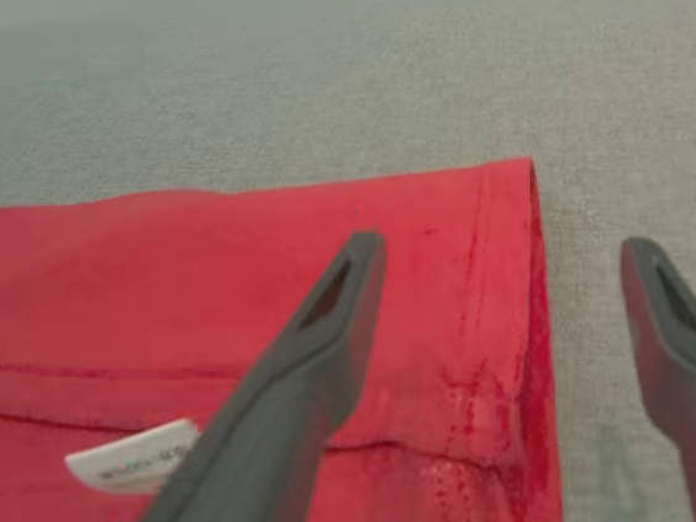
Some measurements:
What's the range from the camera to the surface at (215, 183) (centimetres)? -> 25.6
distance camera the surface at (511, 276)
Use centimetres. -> 16.0
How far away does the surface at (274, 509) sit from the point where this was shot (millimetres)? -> 70
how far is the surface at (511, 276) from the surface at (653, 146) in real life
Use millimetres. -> 86
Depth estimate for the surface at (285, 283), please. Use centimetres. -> 19.1
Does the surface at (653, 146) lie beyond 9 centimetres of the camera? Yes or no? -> Yes
